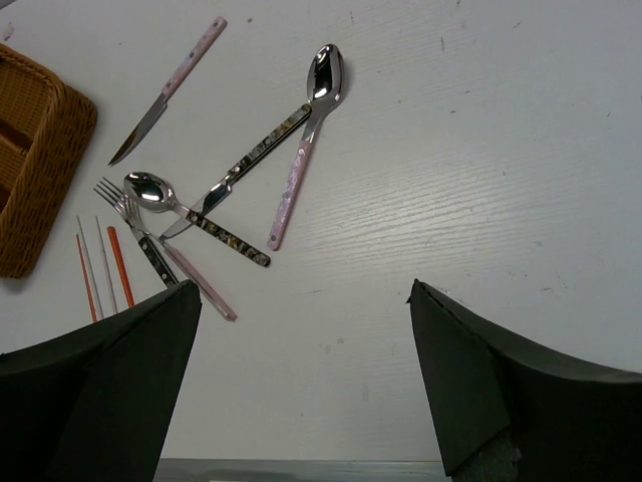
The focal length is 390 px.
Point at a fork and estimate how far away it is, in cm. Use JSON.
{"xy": [112, 195], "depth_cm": 50.4}
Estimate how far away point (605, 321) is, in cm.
29.4
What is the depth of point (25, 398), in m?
0.062
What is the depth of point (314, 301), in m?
0.383
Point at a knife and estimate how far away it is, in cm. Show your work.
Pixel: (217, 27)
Edges: (117, 163), (222, 18)
Apparent size = √((222 - 117)² + (163 - 18)²) = 179 px
True size ≈ 22.3 cm
Depth = focal length · true size / apparent size = 390 · 22.3 / 179 = 48.6 cm
